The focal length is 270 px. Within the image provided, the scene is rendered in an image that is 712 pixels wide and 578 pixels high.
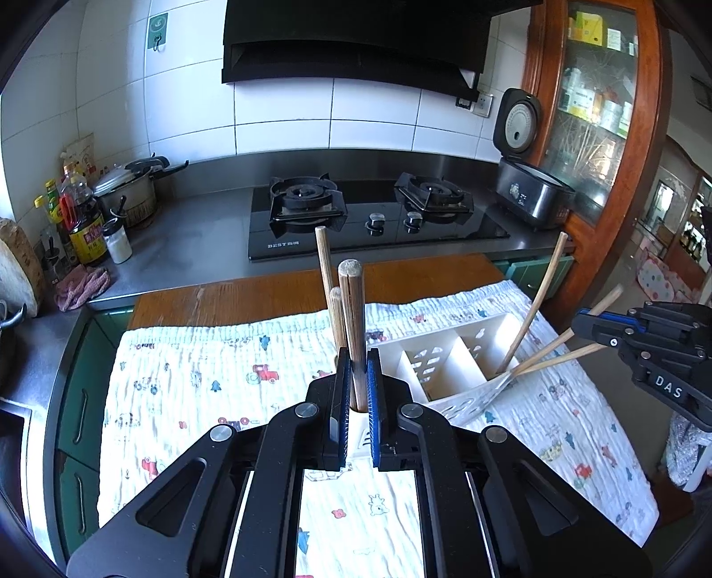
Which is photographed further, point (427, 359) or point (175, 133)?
point (175, 133)

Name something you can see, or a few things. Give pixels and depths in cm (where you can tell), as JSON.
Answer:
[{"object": "pot", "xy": [129, 186]}, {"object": "rice cooker", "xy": [530, 186], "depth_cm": 78.0}, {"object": "gas hob", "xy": [370, 213]}, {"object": "white slotted utensil holder", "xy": [450, 360], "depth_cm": 27.3}]

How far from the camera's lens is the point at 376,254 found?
618 millimetres

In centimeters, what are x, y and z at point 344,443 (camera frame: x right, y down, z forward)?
(-0.4, 4.5, 6.9)

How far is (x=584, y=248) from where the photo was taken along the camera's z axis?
0.80m

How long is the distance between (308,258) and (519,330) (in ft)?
1.46

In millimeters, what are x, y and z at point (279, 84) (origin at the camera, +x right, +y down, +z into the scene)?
(-259, -662, 686)

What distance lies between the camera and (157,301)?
1.387 feet

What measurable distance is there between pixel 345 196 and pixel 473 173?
660 millimetres

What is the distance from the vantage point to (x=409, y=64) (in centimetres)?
69.5

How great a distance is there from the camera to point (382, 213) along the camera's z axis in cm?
77.6

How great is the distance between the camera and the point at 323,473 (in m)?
0.25

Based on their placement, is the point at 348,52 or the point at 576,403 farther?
the point at 348,52

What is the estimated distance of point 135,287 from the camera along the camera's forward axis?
1.491 ft

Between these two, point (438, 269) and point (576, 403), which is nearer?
point (576, 403)

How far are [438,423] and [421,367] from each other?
21.5 cm

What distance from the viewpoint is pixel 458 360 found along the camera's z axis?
260mm

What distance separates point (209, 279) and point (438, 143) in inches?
38.64
